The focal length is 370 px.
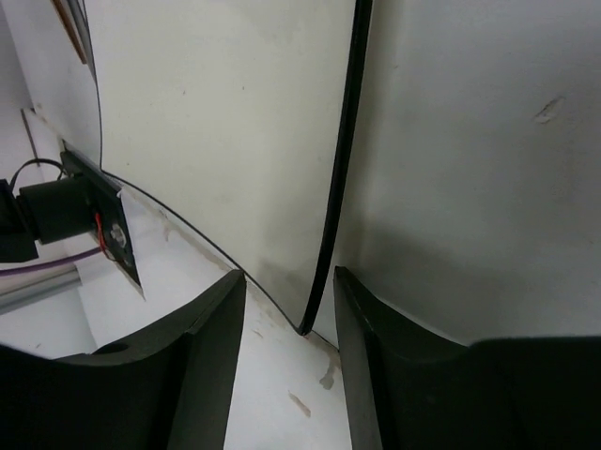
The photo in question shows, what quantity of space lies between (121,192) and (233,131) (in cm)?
20.4

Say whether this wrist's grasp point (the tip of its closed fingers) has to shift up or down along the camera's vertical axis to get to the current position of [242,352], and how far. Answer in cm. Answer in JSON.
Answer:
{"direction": "down", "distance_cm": 6.3}

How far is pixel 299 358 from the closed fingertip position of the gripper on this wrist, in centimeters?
6.4

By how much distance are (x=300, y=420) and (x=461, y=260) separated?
15.1 centimetres

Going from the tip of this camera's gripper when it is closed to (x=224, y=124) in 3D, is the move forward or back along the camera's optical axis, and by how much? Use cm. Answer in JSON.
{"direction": "forward", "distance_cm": 2.6}

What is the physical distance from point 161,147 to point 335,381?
172 millimetres

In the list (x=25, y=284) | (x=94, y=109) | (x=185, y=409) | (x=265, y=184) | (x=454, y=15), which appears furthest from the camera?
(x=25, y=284)

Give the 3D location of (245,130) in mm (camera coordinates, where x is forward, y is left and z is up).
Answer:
(165, 25, 43)

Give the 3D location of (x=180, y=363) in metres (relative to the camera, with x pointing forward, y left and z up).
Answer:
(0.067, 0.022, -0.025)

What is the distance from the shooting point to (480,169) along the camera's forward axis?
9.5 cm

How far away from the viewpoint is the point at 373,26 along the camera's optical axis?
0.347ft

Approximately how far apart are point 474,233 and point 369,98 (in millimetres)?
51

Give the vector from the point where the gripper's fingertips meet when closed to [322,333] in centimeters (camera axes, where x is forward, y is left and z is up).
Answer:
(2.1, -1.4, -2.9)

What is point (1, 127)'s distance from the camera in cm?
57.1

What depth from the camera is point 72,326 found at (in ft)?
2.537

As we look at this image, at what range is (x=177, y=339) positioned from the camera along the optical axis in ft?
0.259

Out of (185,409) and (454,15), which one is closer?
(185,409)

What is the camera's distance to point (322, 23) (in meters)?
0.117

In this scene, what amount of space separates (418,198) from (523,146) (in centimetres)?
3.2

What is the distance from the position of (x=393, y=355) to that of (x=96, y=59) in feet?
0.951

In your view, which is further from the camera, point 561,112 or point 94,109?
point 94,109

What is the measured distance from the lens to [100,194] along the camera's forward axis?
1.223 feet

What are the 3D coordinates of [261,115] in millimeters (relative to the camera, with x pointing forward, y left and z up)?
(153, 17, 46)

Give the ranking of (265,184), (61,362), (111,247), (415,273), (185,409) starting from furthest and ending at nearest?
1. (111,247)
2. (265,184)
3. (415,273)
4. (185,409)
5. (61,362)

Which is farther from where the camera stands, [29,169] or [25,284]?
[25,284]

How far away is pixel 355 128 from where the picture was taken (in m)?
0.122

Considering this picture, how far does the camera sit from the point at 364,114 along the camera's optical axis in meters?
0.117
